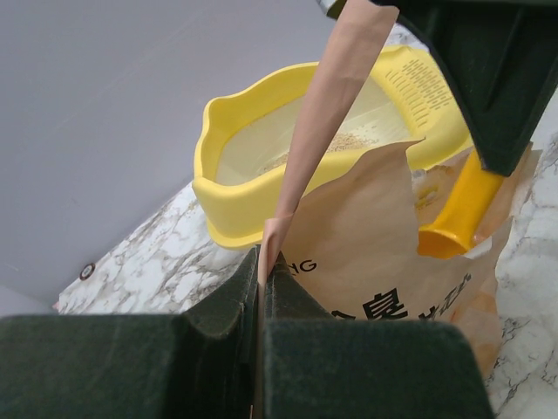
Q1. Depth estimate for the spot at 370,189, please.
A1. 5.3 inches.

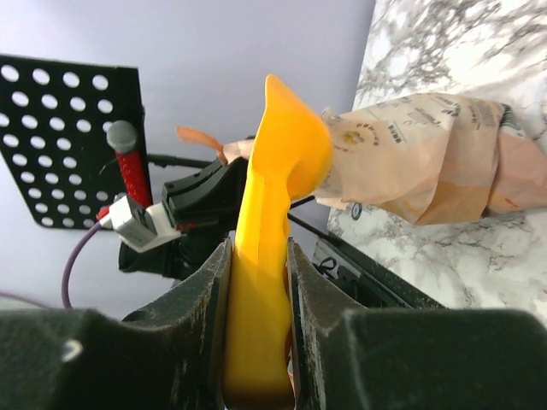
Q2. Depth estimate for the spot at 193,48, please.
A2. 29.6 inches.

